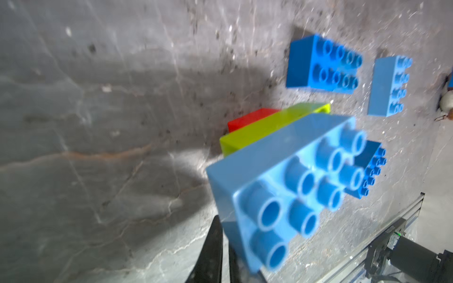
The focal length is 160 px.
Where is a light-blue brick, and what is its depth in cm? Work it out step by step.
Position in the image: (390, 77)
Opposite edges: (372, 83), (401, 88)
Apparent size = √((401 - 372)² + (88 - 83)²) = 29 px
Physical size ≈ 3.4 cm
Distance from the camera = focal length · physical size / apparent size = 160 · 3.4 / 29 = 18.8 cm
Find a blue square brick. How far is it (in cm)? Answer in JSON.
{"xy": [323, 65], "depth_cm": 11.1}
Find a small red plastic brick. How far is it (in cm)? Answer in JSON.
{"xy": [262, 113], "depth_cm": 10.4}
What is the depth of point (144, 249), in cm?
9.1
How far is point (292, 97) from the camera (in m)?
0.130
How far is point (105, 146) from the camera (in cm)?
7.4
